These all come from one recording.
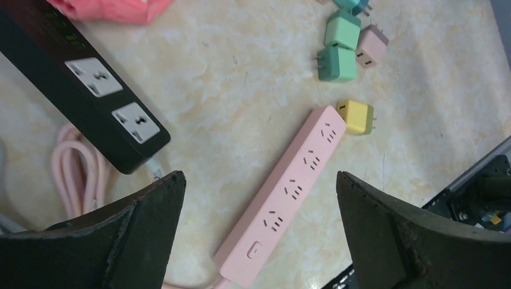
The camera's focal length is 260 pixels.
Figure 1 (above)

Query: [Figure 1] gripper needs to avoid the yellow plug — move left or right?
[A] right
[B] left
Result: [B]
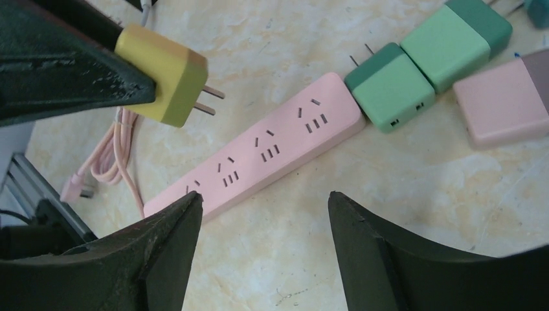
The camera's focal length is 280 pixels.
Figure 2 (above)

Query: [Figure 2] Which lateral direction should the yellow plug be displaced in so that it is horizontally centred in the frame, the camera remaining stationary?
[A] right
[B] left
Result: [A]
